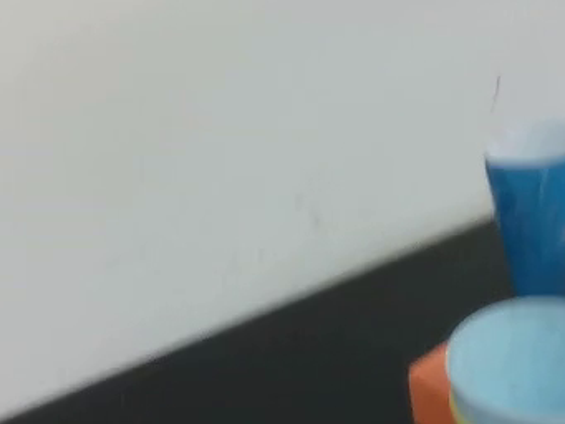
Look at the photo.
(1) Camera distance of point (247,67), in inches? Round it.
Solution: 26 inches.
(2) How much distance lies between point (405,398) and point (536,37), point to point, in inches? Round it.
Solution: 12 inches.
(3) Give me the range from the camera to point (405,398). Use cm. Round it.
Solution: 60 centimetres.
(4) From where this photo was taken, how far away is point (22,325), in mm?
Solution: 645 millimetres.
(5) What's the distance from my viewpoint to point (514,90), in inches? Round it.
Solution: 30 inches.
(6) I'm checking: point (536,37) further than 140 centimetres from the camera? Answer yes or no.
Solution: No.
